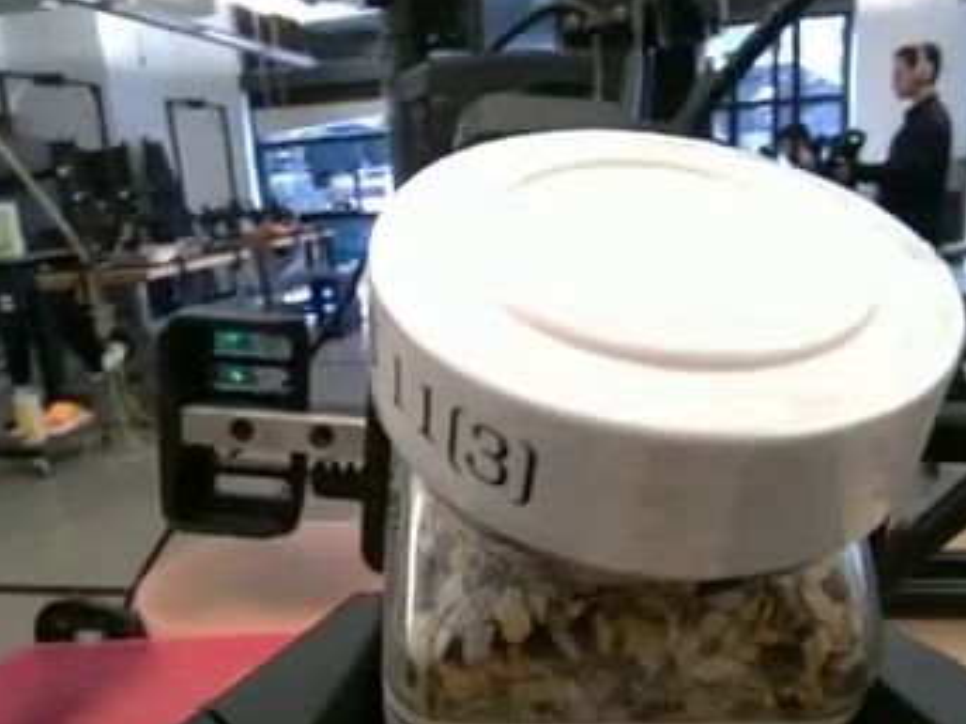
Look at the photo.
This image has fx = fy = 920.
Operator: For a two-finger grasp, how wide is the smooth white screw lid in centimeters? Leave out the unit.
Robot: 4.3
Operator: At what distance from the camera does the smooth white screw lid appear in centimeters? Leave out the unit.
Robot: 6.6
